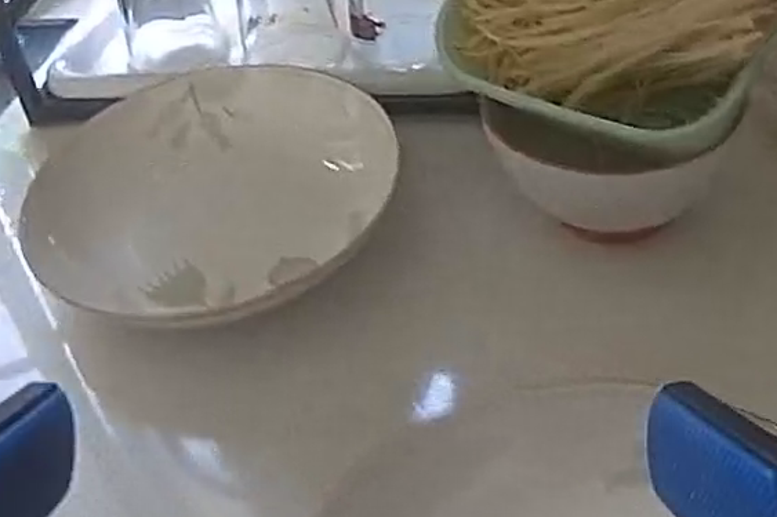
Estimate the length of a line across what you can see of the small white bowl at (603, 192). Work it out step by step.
Actual size ≈ 8.5 cm
Edges: (498, 161), (695, 203)
Size in pixels = √((695 - 498)² + (203 - 161)²) = 201 px
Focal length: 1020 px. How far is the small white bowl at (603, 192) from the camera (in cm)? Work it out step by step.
Distance from the camera = focal length × actual size / size in pixels = 1020 × 8.5 / 201 = 43.1 cm
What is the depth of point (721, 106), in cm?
35.1
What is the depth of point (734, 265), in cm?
42.1
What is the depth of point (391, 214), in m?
0.48
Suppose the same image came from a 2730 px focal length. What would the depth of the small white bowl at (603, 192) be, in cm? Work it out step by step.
Distance from the camera = focal length × actual size / size in pixels = 2730 × 8.5 / 201 = 115.4 cm
